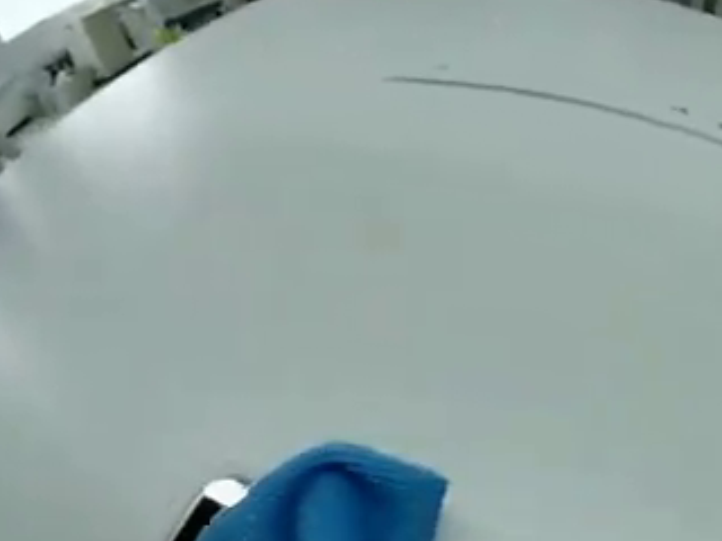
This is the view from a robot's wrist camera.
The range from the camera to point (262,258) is 23.2 centimetres.
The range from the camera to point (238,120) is 36.6 centimetres.
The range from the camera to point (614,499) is 12.5 centimetres.
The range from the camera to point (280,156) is 30.6 centimetres.
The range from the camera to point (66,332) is 22.2 centimetres.
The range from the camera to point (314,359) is 18.2 centimetres.
